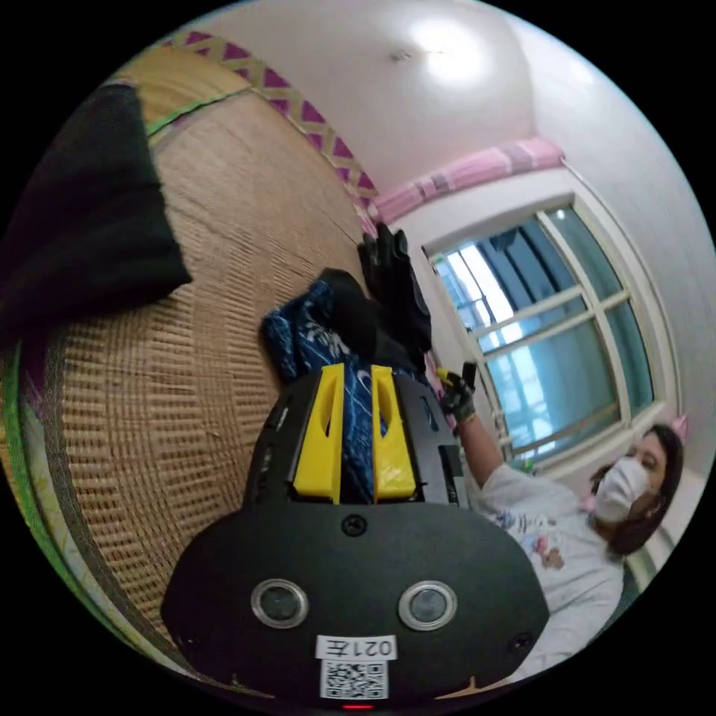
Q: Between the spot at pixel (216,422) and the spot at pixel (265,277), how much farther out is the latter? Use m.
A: approximately 0.101 m
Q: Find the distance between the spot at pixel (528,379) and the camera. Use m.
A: approximately 1.380 m
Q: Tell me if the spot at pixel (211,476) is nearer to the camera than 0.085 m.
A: no
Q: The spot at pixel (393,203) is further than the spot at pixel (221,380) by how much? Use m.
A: approximately 1.392 m
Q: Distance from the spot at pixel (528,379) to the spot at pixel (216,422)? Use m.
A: approximately 1.929 m
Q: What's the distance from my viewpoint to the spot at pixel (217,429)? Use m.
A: approximately 0.134 m
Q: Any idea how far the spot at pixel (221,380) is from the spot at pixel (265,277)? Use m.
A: approximately 0.150 m
